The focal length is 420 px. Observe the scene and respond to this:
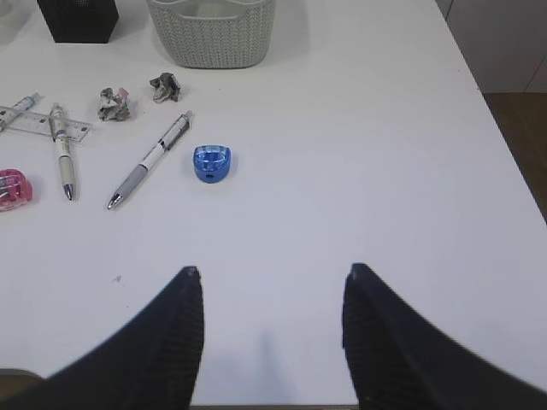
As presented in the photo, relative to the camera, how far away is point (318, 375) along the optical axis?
1.028 ft

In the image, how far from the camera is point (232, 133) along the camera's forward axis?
469 mm

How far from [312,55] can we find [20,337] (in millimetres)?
451

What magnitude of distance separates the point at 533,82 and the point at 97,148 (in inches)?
62.48

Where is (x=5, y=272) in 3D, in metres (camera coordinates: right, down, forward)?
(-0.230, 0.072, 0.362)

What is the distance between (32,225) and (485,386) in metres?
0.414

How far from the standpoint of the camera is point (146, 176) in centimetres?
42.8

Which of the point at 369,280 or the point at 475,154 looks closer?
the point at 369,280

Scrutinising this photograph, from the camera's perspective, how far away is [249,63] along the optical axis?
53.8 centimetres

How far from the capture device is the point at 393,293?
99 millimetres

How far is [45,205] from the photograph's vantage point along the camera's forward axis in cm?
40.5

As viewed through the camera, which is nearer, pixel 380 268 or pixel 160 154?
pixel 380 268

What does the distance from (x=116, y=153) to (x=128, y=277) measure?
0.493 feet

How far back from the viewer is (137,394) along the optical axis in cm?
6.3

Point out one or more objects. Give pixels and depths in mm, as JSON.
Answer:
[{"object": "blue sharpener", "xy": [211, 163], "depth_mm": 415}]

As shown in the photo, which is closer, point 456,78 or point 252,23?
point 252,23

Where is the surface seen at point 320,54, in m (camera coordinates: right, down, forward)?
(0.062, -0.181, 0.564)

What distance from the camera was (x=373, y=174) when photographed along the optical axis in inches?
17.02
